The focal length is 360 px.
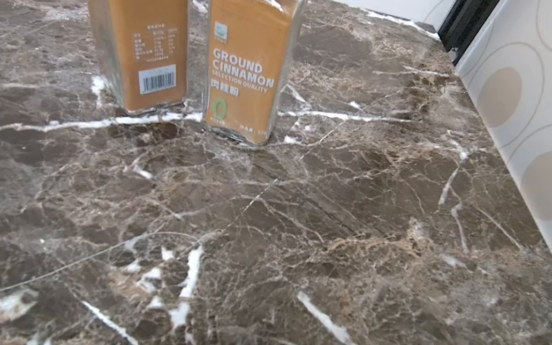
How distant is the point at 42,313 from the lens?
0.144 m

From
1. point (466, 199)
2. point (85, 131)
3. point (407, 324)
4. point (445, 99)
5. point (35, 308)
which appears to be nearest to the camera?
point (35, 308)

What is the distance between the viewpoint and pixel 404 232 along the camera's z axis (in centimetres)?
21.6

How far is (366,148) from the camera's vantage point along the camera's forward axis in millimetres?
256

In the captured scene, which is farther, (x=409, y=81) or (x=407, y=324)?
(x=409, y=81)

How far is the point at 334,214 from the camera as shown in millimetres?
212

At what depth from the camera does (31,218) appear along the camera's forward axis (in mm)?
168

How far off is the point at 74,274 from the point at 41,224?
0.098 ft

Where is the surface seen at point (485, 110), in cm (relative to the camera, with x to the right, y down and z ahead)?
(23.1, -6.2, 40.5)

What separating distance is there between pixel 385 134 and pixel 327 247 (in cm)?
11.1

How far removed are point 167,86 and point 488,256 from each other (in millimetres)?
218

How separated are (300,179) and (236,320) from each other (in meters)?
0.093

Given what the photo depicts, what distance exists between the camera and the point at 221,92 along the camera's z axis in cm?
20.6

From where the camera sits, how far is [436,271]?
0.202 meters

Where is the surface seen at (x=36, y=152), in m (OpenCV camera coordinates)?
(-0.126, -0.009, 0.191)

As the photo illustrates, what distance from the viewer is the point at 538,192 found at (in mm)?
322

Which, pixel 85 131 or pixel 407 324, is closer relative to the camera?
pixel 407 324

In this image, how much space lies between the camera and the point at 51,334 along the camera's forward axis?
140 millimetres

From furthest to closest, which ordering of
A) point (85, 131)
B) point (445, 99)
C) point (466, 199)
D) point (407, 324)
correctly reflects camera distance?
point (445, 99)
point (466, 199)
point (85, 131)
point (407, 324)

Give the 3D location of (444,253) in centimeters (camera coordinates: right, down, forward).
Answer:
(10.1, 4.6, 21.3)

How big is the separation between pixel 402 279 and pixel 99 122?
0.192 metres

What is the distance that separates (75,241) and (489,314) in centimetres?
21.8
